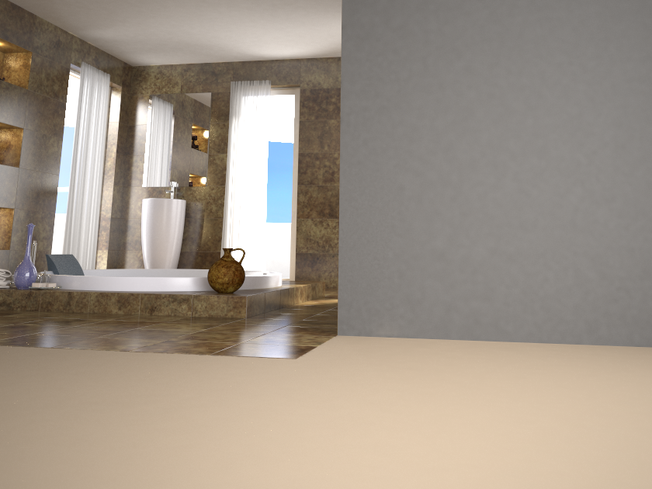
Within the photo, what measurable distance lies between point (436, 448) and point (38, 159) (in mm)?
5734

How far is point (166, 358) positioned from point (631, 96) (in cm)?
229

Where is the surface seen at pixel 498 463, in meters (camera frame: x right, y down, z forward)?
(0.33, 0.40, 1.37)

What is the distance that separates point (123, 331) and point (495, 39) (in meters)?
2.27

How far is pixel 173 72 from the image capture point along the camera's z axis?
25.1 ft

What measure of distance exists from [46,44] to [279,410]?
5.60 metres

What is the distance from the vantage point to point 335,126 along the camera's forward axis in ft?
23.7

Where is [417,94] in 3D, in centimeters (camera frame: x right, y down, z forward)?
(45, -73, 321)

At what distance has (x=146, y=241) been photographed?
7.25 meters

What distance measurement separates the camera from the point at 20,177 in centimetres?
606

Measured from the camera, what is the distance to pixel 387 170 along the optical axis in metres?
3.24

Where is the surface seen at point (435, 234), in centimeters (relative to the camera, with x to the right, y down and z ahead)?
(51, -5, 319)

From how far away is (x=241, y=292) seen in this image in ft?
14.4

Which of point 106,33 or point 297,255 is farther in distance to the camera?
point 297,255

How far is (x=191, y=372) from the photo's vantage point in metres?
2.30

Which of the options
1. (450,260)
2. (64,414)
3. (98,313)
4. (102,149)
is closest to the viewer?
(64,414)

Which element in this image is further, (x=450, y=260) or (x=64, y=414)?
(x=450, y=260)

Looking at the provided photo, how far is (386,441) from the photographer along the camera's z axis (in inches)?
59.8

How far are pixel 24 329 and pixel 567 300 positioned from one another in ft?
8.33

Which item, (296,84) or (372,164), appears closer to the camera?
(372,164)

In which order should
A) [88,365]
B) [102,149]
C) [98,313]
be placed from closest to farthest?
[88,365]
[98,313]
[102,149]

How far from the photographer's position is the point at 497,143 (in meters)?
3.13

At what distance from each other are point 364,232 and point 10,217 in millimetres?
4045
